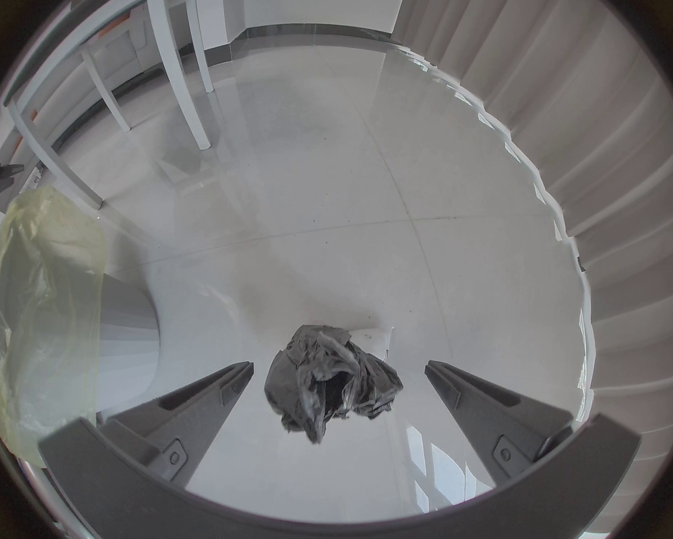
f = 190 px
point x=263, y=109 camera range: 37.9 cm.
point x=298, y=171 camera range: 31.9 cm.
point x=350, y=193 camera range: 31.6 cm.
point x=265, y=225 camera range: 27.9 cm.
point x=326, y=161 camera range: 33.5 cm.
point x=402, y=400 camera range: 22.4 cm.
